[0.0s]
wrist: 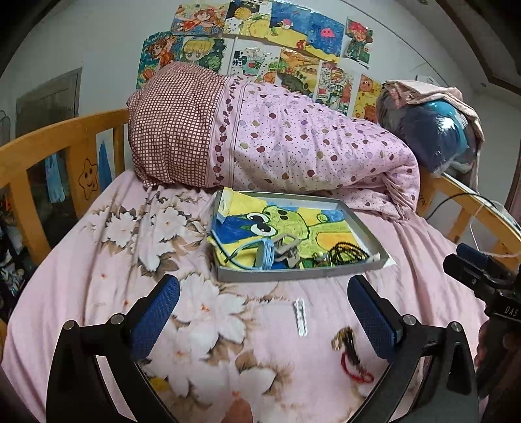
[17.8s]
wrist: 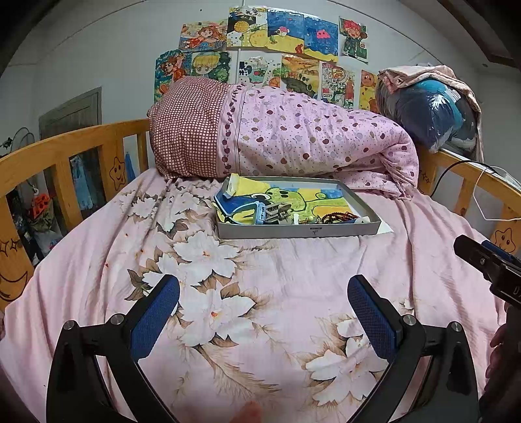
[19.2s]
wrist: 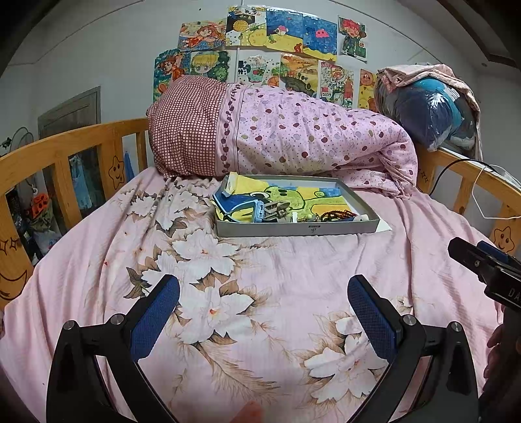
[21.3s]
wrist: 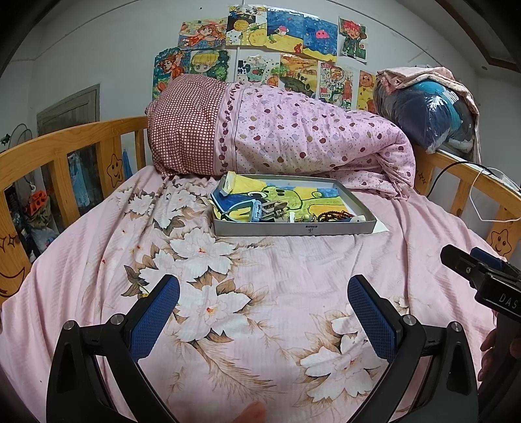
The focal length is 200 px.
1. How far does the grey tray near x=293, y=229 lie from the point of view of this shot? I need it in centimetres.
approx. 37.0 centimeters
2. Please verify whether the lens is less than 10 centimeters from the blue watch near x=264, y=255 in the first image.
no
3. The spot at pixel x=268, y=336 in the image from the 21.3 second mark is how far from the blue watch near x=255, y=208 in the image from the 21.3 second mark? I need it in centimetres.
approx. 23.3 centimeters
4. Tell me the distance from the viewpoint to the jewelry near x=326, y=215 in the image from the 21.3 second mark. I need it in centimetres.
approx. 44.4 centimeters
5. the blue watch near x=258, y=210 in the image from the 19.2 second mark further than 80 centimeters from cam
no
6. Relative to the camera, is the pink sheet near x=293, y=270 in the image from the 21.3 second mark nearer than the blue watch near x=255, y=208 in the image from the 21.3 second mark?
yes
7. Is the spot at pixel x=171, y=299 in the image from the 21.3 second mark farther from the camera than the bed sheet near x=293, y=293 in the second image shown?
no
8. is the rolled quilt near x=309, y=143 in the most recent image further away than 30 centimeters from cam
yes
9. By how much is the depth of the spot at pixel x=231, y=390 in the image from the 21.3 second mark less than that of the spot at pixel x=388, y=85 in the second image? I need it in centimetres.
44.7 centimeters
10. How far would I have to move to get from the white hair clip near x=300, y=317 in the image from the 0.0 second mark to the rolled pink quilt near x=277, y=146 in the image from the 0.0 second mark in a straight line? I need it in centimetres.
approx. 37.0 centimeters
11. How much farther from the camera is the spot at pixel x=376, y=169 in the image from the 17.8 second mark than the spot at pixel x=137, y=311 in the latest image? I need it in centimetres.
54.0 centimeters
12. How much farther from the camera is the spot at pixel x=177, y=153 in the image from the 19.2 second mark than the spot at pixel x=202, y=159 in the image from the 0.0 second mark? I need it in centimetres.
9.2 centimeters
